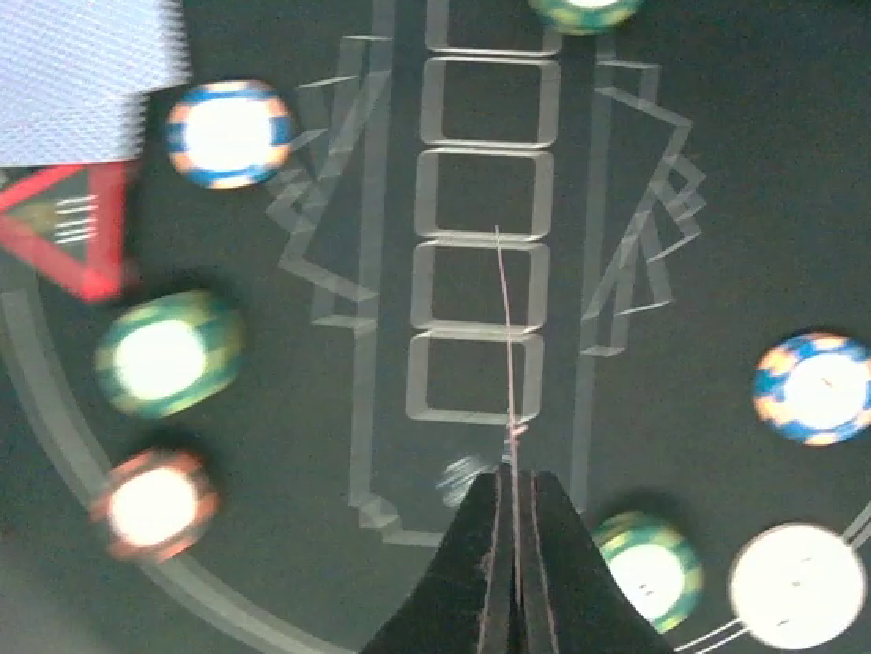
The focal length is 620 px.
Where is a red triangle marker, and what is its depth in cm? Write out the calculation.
Position in the image: (60, 213)
Opposite edges: (66, 166), (66, 290)
Apparent size = 290 - 166 = 124 px
Actual size ≈ 4.8 cm
Distance from the camera = focal length × actual size / apparent size = 620 × 4.8 / 124 = 24.0 cm
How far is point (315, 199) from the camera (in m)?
0.24
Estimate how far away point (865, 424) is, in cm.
23.0
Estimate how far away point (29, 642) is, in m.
0.25
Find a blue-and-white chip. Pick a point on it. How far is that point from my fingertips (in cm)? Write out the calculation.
Where the fingertips would meet: pixel (515, 505), depth ≈ 9.6 cm
Blue-and-white chip: pixel (229, 126), depth ≈ 23.3 cm
Ahead = object depth - fingertip depth = 23.3 - 9.6 = 13.7 cm
Right of the fingertips ≈ -10.5 cm
Down from the fingertips ≈ -9.5 cm
Total distance = √(ahead² + right² + down²) = √(13.7² + (-10.5)² + (-9.5)²) = 19.7 cm
